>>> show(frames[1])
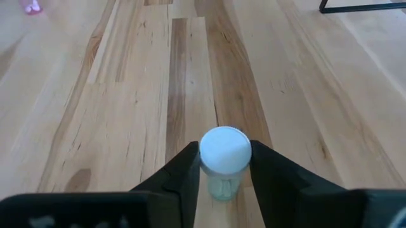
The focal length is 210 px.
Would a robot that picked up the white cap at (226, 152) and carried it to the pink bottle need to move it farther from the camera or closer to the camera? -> farther
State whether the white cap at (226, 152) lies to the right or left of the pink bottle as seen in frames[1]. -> right
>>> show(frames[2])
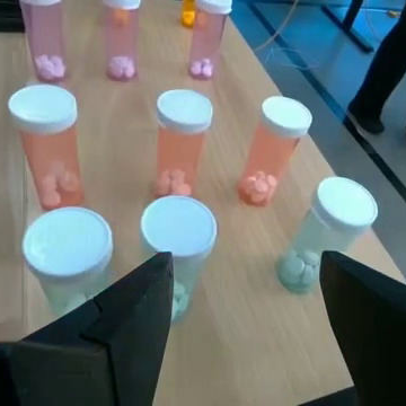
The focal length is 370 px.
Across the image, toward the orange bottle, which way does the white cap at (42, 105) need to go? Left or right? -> right
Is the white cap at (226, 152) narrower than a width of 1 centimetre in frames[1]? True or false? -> False.
